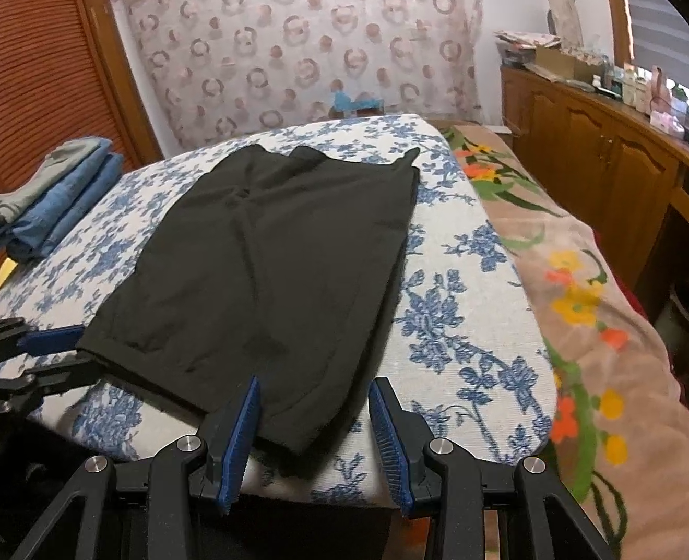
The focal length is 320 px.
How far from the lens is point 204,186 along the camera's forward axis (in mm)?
273

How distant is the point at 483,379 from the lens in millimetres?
133

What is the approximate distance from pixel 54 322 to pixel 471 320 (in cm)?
33.7

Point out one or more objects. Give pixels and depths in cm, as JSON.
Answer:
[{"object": "black pants", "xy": [270, 247], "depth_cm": 20.5}]

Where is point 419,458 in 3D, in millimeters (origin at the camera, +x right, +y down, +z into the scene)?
(20, 45, 73)

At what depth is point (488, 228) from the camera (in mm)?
211

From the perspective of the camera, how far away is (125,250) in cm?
26.9

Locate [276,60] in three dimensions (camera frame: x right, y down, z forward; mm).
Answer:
(-392, -1420, 1690)

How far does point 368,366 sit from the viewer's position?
0.472 feet

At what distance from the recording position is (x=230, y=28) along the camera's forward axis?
1.508 meters

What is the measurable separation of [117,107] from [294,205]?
1.418m

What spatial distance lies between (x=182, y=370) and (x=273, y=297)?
62 mm

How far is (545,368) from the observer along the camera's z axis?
0.130m

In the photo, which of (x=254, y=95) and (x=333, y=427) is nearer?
(x=333, y=427)

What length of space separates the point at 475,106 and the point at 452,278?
2.127m

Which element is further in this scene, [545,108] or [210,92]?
[210,92]

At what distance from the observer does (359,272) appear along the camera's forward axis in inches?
7.16

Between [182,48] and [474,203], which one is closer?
[474,203]
